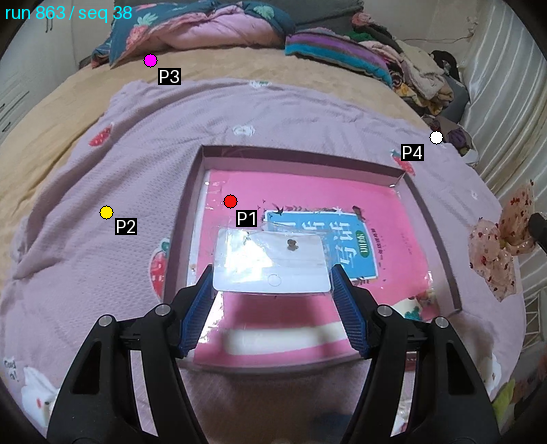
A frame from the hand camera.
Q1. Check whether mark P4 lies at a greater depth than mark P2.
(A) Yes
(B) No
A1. A

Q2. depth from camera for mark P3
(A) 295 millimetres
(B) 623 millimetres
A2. B

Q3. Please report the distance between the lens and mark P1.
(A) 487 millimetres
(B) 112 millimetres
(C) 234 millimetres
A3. C

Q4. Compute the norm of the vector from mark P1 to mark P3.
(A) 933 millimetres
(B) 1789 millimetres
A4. A

